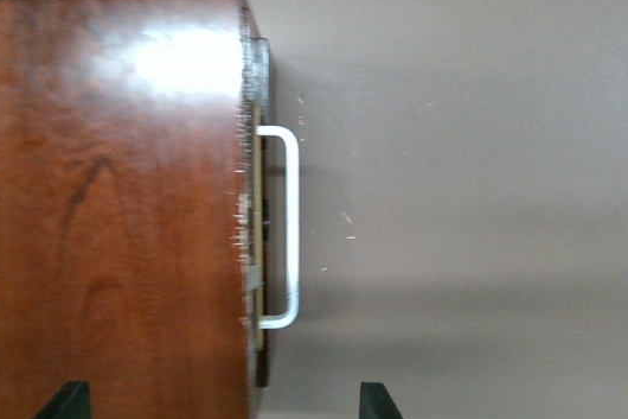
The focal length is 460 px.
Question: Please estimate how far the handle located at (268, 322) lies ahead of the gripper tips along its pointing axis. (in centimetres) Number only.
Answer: 21

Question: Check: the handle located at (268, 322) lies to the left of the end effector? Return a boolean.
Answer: false

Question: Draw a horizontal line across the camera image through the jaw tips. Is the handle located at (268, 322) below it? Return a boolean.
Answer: false

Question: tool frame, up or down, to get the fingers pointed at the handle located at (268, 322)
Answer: down

